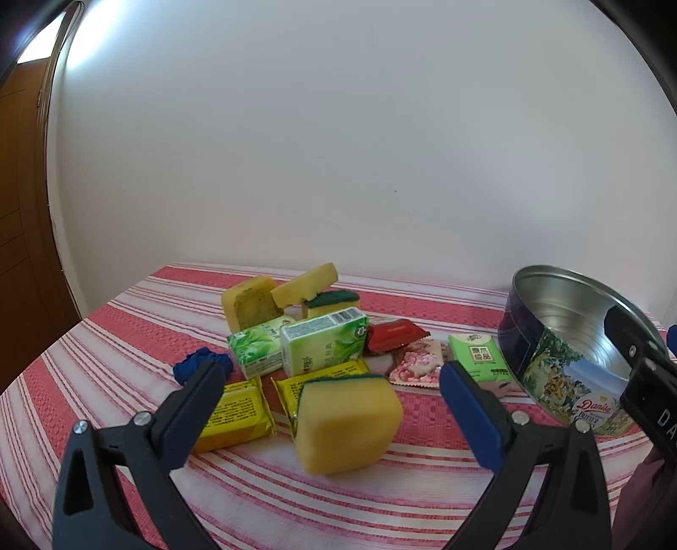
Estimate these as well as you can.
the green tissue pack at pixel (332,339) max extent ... 0.076 m
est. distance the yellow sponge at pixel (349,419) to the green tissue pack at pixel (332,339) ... 0.101 m
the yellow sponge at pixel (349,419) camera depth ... 0.114 m
